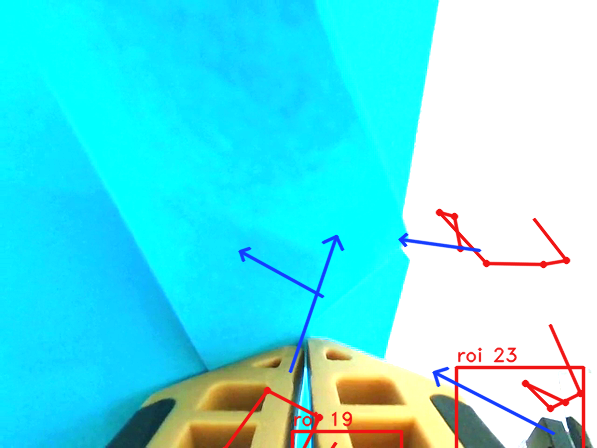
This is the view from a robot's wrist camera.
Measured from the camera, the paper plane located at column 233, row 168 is 6.2cm away.
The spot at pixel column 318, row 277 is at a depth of 8.3cm.
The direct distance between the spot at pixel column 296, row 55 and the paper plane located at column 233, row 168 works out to 2.1cm.
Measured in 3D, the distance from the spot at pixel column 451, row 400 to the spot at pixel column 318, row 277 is 3.5cm.
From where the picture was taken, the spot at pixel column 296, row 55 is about 6.0cm away.
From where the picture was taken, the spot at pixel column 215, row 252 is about 6.5cm away.
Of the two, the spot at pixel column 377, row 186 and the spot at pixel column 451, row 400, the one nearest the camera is the spot at pixel column 451, row 400.
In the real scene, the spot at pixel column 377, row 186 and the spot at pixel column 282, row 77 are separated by 3.7cm, point to point.
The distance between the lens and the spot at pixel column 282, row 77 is 6.0cm.
